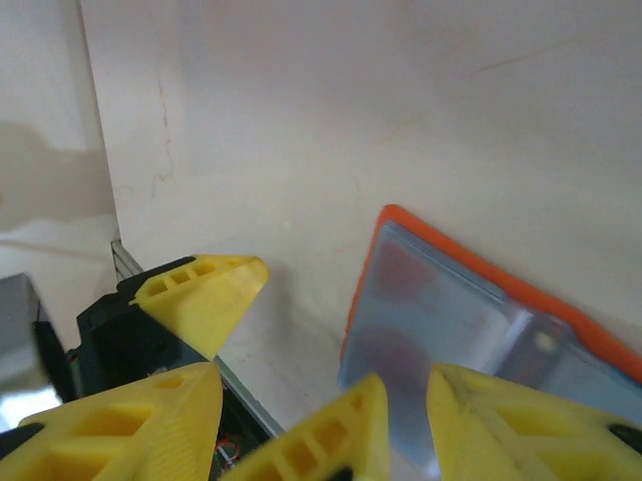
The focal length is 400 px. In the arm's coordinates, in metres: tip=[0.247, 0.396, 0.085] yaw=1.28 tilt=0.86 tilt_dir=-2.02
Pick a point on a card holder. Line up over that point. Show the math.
Card holder: pixel (441, 301)
Spot straight below the gripper: (470, 296)
Gap right in the picture: about -0.010 m
Gap up in the picture: about -0.006 m
Picture right, in the arm's axes = (cos(yaw), sin(yaw)) = (cos(1.28), sin(1.28)) = (0.287, 0.958)
Picture up, in the arm's axes = (-sin(yaw), cos(yaw)) = (-0.958, 0.287)
Move = gap right * picture right + gap up * picture up = -0.010 * (0.287, 0.958) + (-0.006) * (-0.958, 0.287) = (0.003, -0.011) m
Target = tip + move = (0.247, 0.396) + (0.003, -0.011) = (0.250, 0.385) m
Distance to move = sqrt(0.003^2 + (-0.011)^2) = 0.011 m
Lined up before moving (within 0.02 m)? 0.011 < 0.02, so yes
